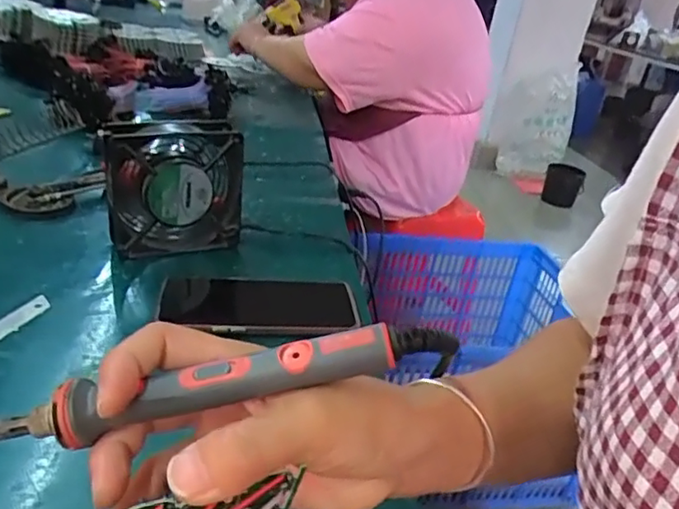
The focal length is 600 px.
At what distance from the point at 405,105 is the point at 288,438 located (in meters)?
1.229

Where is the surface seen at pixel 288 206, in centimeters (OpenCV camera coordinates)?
(-6.1, -5.8, 71.6)

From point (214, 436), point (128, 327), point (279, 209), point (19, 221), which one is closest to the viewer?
point (214, 436)

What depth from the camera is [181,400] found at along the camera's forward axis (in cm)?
23.6

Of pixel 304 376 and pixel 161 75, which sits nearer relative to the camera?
pixel 304 376

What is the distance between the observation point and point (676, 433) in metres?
0.197

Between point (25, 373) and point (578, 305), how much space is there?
1.196 ft

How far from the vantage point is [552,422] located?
1.096 feet

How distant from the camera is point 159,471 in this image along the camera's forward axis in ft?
0.828

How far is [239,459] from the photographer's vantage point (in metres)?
0.207

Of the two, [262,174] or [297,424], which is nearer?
[297,424]

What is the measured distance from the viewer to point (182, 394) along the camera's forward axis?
0.772ft

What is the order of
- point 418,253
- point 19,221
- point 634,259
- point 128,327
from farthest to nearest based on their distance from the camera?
point 418,253, point 19,221, point 128,327, point 634,259

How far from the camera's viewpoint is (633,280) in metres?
0.267

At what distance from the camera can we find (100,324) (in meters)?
0.474

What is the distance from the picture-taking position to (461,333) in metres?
1.573

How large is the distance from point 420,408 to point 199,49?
5.012 ft

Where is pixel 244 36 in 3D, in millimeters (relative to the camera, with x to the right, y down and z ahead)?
(-228, -523, 1434)

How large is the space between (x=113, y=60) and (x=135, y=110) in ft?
0.848

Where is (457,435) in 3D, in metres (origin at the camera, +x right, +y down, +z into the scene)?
(0.054, 0.083, 0.274)

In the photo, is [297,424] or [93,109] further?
[93,109]

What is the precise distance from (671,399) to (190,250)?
18.65 inches

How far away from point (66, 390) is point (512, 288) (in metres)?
1.405
